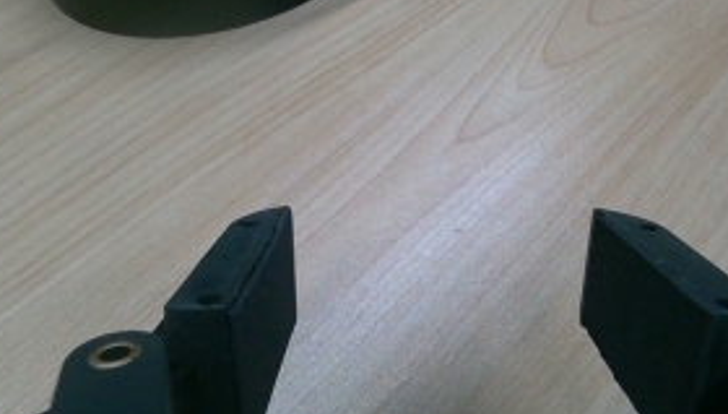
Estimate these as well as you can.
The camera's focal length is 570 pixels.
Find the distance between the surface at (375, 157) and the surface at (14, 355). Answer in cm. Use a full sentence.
The surface at (375, 157) and the surface at (14, 355) sit about 11.0cm from each other.
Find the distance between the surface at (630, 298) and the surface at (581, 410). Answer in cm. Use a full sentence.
The surface at (630, 298) and the surface at (581, 410) sit about 5.0cm from each other.
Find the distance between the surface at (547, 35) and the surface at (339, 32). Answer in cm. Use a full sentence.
The surface at (547, 35) and the surface at (339, 32) sit about 7.6cm from each other.
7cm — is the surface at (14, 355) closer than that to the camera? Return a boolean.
false
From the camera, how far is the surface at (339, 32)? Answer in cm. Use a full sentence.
The depth of the surface at (339, 32) is 21.4cm.
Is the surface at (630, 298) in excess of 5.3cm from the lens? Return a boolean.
true
